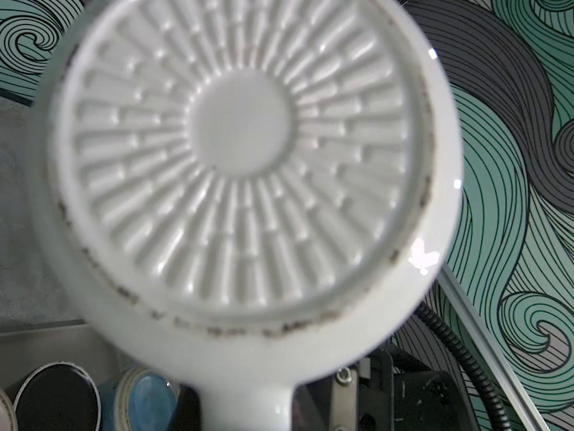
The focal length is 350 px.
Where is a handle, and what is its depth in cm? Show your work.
Location: (248, 416)
Edge pixels: (202, 429), (291, 429)
Span in pixels = 291 − 202 = 89 px
True span ≈ 1.7 cm
Depth = focal length × true span ÷ span in pixels = 350 × 1.7 ÷ 89 = 6.7 cm
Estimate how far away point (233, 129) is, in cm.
7.5
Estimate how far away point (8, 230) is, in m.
0.45
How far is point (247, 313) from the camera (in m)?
0.06
